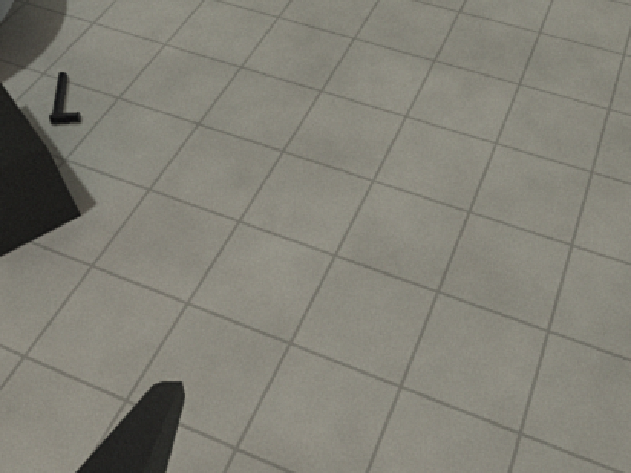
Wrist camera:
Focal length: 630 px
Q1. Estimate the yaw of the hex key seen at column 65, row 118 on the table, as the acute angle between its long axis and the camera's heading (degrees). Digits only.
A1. 6

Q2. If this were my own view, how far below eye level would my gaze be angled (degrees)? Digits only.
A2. 53

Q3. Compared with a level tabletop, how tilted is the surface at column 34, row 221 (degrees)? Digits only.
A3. 90

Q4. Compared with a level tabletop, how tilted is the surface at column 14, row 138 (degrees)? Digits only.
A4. 0

